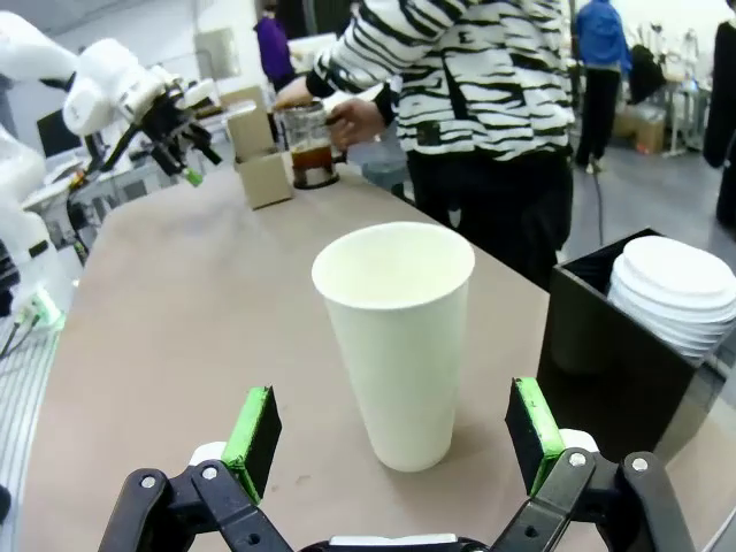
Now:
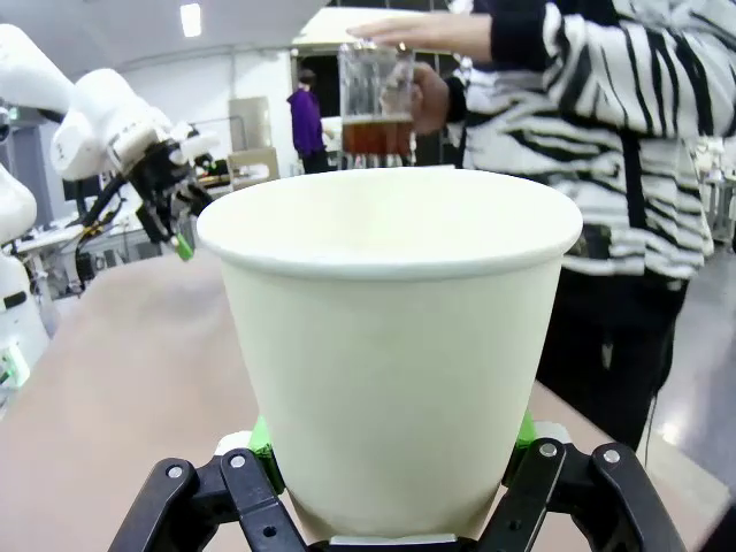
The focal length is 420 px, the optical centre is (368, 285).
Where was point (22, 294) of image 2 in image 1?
[44, 243]
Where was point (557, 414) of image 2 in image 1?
[493, 273]
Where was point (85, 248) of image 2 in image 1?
[77, 199]
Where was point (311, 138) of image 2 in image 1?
[279, 63]
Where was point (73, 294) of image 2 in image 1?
[68, 245]
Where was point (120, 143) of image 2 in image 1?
[130, 99]
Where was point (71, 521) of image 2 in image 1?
[142, 390]
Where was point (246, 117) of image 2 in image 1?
[213, 50]
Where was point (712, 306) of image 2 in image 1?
[683, 210]
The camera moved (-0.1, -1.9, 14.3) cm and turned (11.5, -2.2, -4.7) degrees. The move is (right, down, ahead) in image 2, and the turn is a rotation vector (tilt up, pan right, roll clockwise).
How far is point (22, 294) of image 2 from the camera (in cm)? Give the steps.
In image 1: (44, 243)
Lens distortion: too large to triangulate
Depth by eye ≈ 63.7 cm
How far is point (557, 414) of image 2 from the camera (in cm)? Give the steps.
In image 1: (493, 273)
Lens distortion: too large to triangulate
Depth by eye ≈ 33.7 cm
